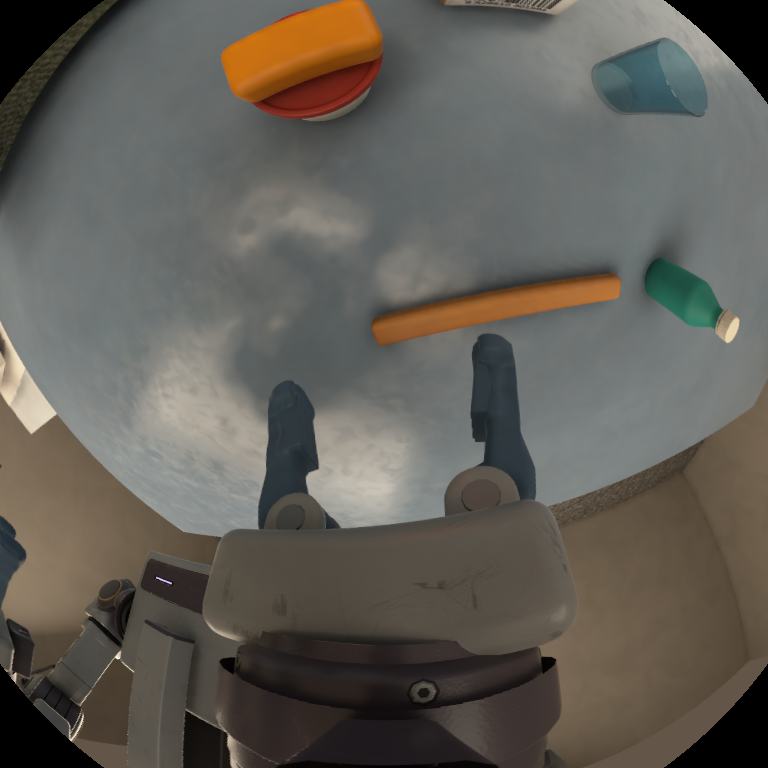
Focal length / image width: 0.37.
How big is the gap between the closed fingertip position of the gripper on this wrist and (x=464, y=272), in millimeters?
196

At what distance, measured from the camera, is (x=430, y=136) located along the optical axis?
0.599ft

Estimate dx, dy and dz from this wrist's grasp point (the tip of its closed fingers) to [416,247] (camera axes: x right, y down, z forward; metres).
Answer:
(0.030, -0.127, 0.128)

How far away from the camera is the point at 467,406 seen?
37.8 centimetres

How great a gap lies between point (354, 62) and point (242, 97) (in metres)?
0.074

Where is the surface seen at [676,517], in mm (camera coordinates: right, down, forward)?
(3548, 1619, 1876)

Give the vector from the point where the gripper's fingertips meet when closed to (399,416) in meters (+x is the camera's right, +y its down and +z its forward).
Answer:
(0.020, 0.048, 0.266)

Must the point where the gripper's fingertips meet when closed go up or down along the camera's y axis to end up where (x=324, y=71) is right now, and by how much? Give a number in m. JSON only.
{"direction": "up", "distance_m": 0.197}

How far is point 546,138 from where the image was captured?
0.169 meters

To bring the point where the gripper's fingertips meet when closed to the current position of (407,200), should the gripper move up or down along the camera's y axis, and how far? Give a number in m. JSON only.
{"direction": "up", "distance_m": 0.163}

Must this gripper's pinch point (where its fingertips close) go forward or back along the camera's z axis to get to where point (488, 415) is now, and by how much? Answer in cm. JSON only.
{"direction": "back", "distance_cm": 4.2}

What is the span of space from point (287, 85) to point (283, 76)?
1.5 centimetres

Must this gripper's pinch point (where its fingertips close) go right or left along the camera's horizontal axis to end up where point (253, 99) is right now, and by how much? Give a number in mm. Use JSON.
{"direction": "left", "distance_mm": 88}

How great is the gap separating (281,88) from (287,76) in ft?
0.055

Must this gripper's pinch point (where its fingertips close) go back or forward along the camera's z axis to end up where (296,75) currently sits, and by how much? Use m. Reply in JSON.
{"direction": "back", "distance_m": 0.027}

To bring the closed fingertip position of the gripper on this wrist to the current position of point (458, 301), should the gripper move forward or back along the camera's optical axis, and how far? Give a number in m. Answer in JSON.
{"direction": "forward", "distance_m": 0.147}

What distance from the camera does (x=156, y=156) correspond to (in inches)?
6.47

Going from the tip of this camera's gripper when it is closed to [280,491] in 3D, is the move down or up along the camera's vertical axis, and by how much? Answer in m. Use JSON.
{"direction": "down", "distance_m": 0.036}

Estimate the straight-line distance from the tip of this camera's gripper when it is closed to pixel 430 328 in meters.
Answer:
0.173

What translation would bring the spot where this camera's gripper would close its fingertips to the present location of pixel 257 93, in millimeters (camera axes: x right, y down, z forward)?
(-82, -182, -22)
